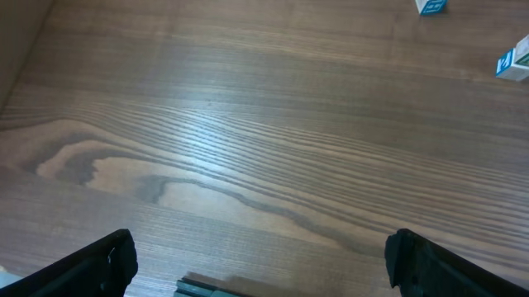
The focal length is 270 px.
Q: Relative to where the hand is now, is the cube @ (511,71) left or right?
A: right
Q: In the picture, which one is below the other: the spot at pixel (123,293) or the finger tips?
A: the spot at pixel (123,293)
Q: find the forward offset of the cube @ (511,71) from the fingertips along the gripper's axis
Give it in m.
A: 0.296
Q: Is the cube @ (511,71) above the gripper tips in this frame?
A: yes
